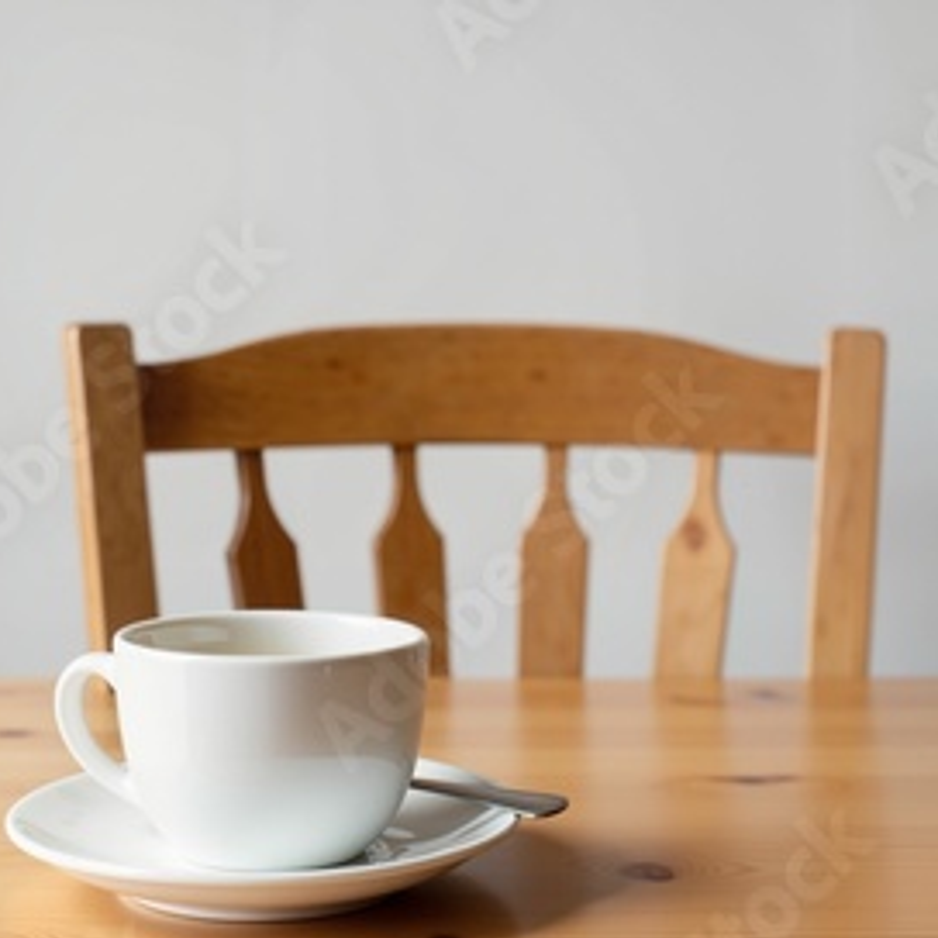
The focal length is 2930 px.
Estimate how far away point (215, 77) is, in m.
1.85
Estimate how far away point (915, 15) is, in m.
1.85
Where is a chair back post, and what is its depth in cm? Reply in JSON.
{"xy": [846, 505], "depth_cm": 143.2}
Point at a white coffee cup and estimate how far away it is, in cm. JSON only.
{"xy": [256, 732], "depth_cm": 90.9}
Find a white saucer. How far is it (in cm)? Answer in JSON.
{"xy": [253, 894], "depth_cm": 89.2}
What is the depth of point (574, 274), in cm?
186.9
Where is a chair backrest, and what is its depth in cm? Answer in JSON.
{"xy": [487, 408], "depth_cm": 145.5}
